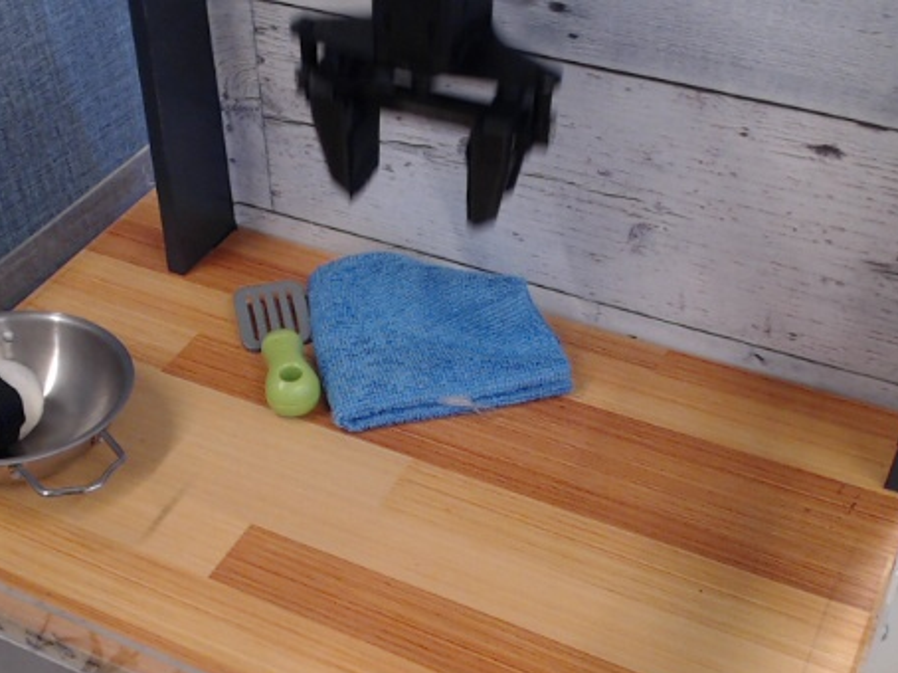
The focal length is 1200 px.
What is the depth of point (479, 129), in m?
0.426
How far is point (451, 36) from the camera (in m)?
0.413
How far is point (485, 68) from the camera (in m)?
0.419
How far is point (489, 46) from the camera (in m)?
0.427
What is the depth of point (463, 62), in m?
0.422
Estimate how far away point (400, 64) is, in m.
0.422
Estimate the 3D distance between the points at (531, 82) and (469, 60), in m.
0.025
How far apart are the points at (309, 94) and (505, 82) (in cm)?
8.3
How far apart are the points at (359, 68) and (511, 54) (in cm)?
6.2
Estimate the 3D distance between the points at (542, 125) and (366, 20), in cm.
7.6
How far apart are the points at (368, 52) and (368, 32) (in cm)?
1.2
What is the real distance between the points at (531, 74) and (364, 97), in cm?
6.7
